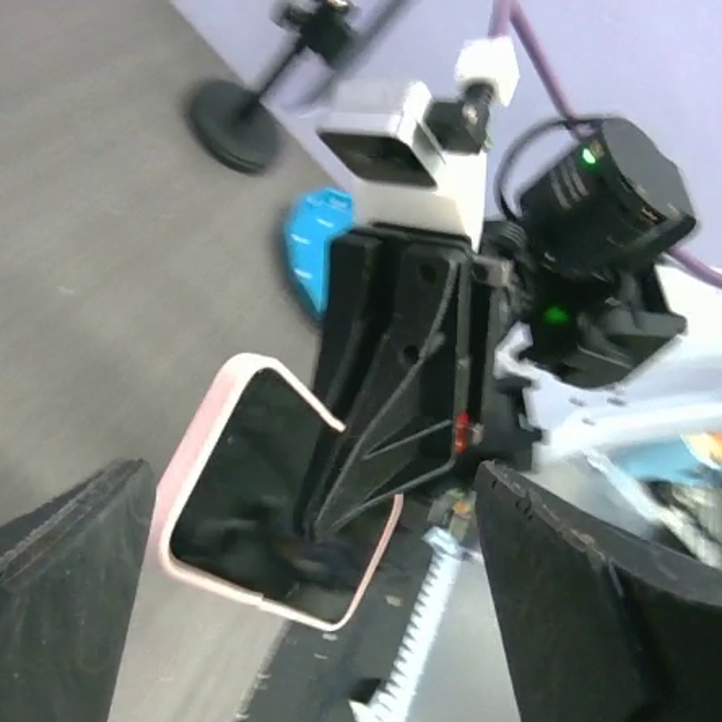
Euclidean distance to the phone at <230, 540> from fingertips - 0.077 m
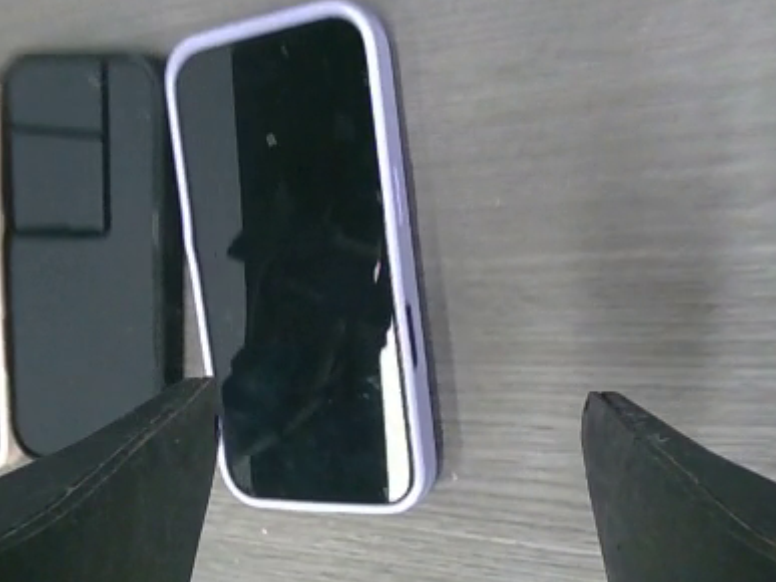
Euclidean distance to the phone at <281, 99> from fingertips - 0.120 m
